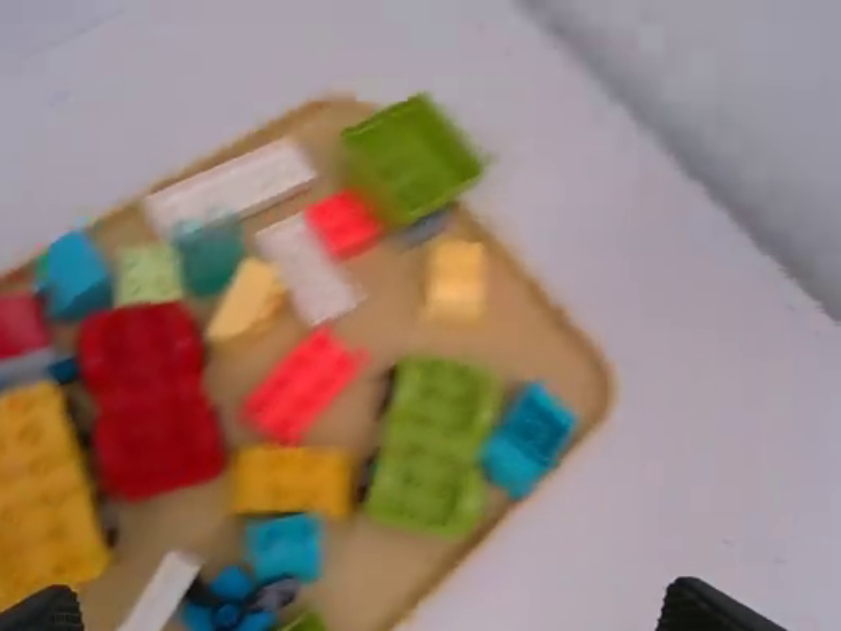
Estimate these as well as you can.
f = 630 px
### Can I get the width of the smaller yellow-orange block?
A) 3 cm
B) 2 cm
A)

### What's the real length of the smaller yellow-orange block, longest dimension?
A) 12 cm
B) 6 cm
B)

### Depth reading at the smaller yellow-orange block?
A) 31 cm
B) 60 cm
C) 115 cm
A)

